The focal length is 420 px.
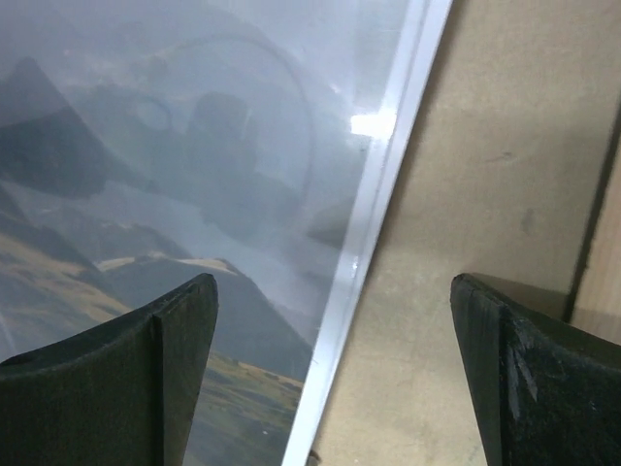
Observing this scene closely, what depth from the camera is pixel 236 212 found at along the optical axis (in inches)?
7.35

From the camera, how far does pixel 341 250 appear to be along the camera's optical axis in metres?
0.17

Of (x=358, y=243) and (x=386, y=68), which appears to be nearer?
(x=386, y=68)

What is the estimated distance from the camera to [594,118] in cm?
11.3

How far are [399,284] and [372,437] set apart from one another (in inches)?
3.18

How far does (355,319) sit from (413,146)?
2.99 inches

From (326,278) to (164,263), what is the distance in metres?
0.10

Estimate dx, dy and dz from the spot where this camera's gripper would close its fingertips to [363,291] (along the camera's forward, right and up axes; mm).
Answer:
(20, 13, -6)

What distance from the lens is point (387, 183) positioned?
0.15 metres

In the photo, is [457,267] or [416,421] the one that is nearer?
[457,267]

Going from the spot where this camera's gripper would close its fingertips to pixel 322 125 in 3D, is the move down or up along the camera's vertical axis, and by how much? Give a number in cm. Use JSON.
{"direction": "up", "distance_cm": 5.7}

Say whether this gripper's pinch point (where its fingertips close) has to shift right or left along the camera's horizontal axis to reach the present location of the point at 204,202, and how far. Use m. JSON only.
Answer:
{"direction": "left", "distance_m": 0.056}

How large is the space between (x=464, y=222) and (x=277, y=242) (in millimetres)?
78

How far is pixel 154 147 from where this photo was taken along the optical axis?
19.9 centimetres

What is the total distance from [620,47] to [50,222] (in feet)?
0.95

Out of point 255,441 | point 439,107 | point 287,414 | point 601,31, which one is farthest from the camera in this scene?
point 255,441

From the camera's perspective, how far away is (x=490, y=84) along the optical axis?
124mm

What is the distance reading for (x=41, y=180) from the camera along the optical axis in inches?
10.01

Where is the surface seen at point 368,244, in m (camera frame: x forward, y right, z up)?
(0.160, 0.022, -0.004)

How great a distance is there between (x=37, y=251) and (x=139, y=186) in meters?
0.12

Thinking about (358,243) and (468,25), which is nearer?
(468,25)

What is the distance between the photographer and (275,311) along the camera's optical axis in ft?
0.64

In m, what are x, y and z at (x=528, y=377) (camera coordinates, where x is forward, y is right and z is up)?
(0.086, 0.047, -0.031)

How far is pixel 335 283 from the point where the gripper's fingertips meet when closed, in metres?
0.02

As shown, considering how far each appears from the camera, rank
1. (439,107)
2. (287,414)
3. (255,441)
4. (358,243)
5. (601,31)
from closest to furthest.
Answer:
(601,31) → (439,107) → (358,243) → (287,414) → (255,441)

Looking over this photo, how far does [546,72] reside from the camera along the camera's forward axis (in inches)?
4.56

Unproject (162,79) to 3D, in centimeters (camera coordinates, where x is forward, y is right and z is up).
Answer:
(18.4, -6.3, 6.5)
